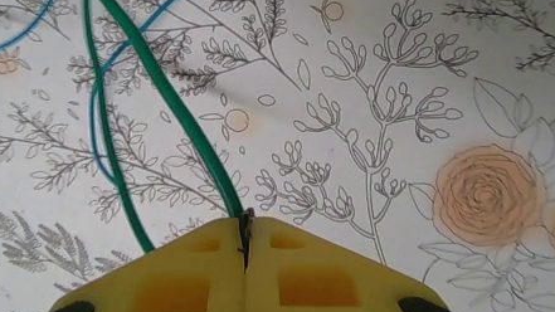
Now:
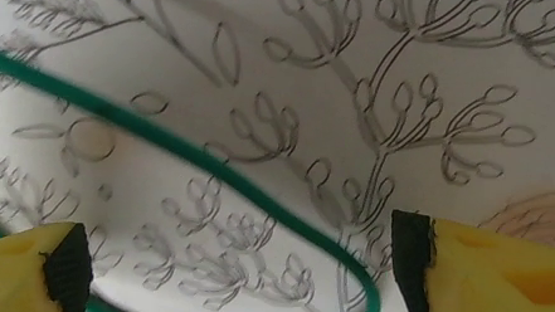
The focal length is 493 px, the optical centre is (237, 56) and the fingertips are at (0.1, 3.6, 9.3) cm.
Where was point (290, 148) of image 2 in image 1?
[337, 123]
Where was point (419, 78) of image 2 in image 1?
[398, 84]
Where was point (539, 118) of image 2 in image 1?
[462, 104]
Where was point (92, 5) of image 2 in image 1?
[241, 52]
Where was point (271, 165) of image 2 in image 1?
[327, 132]
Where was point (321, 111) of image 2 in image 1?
[351, 102]
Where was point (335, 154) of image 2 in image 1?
[359, 125]
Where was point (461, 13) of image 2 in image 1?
[414, 51]
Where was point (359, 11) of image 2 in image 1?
[365, 52]
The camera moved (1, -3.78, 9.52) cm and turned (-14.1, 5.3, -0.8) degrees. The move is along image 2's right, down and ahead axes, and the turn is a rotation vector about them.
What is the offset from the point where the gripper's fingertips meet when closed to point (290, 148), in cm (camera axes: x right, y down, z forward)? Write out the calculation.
In image 1: (337, 123)
Lens distortion: small
With the camera's turn undone = (337, 123) rotated by (14.1, -5.3, 0.8) degrees = (290, 2)
Disparity in y = 2 - 148 = -146 px
Pixels from centre = 2 - 56 = -54 px
Depth = (focal length * move down - pixels from centre * move ahead) / disparity = (493 * (-3.78) - (-54) * 9.52) / (-146) = (-1863.54 - (-514.08)) / (-146) = -1349.46 / (-146) = 9.2 cm
Right of the camera = (x - centre x) * depth / focal length = (290 - 237) * 9.2 / 493 = 1.0 cm
Down from the camera = (y - centre y) * depth / focal length = (148 - 56) * 9.2 / 493 = 1.7 cm
From the fingertips = (right, down, depth) - fingertips = (1.0, 1.7, 9.2) - (0.1, 3.6, 9.3) = (0.9, -1.9, -0.1) cm
Between the fingers? maybe
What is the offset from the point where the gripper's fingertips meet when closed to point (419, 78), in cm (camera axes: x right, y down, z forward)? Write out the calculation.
In image 1: (398, 84)
Lens distortion: small
With the camera's turn undone = (398, 84) rotated by (14.1, -5.3, 0.8) degrees = (351, -36)
Disparity in y = -36 - 78 = -114 px
Pixels from centre = -36 - 56 = -92 px
Depth = (focal length * move down - pixels from centre * move ahead) / disparity = (493 * (-3.78) - (-92) * 9.52) / (-114) = (-1863.54 - (-875.84)) / (-114) = -987.7 / (-114) = 8.7 cm
Right of the camera = (x - centre x) * depth / focal length = (419 - 237) * 8.7 / 493 = 3.2 cm
Down from the camera = (y - centre y) * depth / focal length = (78 - 56) * 8.7 / 493 = 0.4 cm
From the fingertips = (right, down, depth) - fingertips = (3.2, 0.4, 8.7) - (0.1, 3.6, 9.3) = (3.1, -3.2, -0.6) cm
Between the fingers? no
